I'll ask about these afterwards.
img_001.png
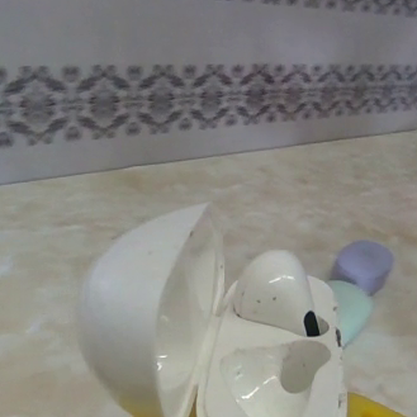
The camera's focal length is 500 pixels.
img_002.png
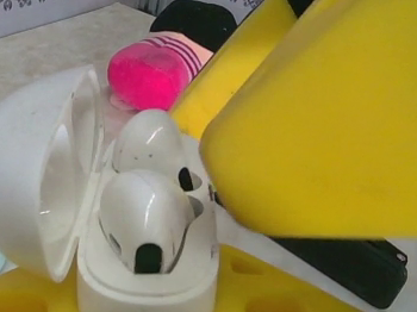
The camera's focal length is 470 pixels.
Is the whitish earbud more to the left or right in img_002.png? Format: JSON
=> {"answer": "left"}
